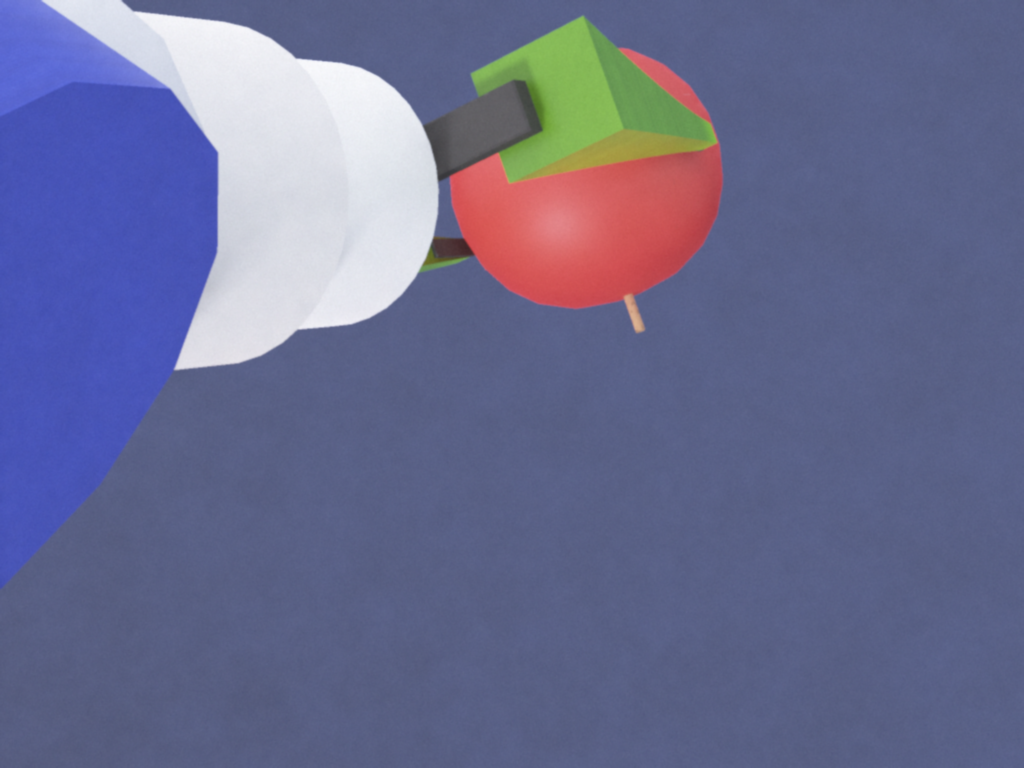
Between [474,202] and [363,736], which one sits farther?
[363,736]

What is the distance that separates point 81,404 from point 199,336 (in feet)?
0.19

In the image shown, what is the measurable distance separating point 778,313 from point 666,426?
0.445ft

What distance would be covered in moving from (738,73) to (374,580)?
545mm

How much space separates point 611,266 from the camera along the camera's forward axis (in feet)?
1.76

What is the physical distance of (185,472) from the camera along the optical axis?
1.62 meters

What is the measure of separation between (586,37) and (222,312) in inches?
4.04

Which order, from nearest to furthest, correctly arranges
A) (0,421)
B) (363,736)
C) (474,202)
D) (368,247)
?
(0,421) → (368,247) → (474,202) → (363,736)

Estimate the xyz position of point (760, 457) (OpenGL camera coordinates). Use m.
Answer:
(0.191, -0.056, -1.618)

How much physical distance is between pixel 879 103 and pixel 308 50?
48.5 centimetres

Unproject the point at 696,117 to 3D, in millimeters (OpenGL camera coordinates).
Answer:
(46, 66, -521)

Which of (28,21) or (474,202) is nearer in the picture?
(28,21)

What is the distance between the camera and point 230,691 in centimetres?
153.9

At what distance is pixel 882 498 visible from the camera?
1.60 meters

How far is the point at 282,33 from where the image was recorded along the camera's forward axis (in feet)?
5.93

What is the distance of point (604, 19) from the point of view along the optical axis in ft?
5.94

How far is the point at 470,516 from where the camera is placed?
1.60 metres

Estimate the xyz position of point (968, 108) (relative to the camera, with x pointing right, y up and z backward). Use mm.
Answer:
(382, 230, -1763)

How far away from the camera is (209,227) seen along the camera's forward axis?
1.082ft

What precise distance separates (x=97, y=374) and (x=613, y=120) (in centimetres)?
14.5

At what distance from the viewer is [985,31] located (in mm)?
1799

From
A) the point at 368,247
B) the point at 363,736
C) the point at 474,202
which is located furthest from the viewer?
the point at 363,736
